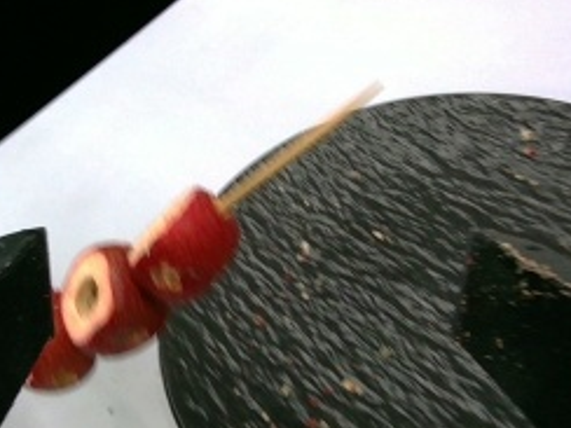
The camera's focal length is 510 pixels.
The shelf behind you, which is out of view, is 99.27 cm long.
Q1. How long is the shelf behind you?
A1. The shelf behind me is 99.27 cm long.

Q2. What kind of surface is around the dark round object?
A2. It is a plain white surface.

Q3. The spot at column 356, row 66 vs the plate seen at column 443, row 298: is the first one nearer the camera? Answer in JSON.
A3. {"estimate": false}

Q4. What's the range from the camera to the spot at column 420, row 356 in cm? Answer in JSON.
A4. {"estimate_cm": 18.9}

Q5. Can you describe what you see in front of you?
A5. A thin wooden stick with red, pale-centred pieces on one end reaches over the edge of a dark, round, ridged surface. Small crumbs are scattered across that dark surface, and the area around it is white. Dark gripper parts show at the left and right edges of the view.

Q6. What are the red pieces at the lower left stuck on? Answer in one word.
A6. Stick

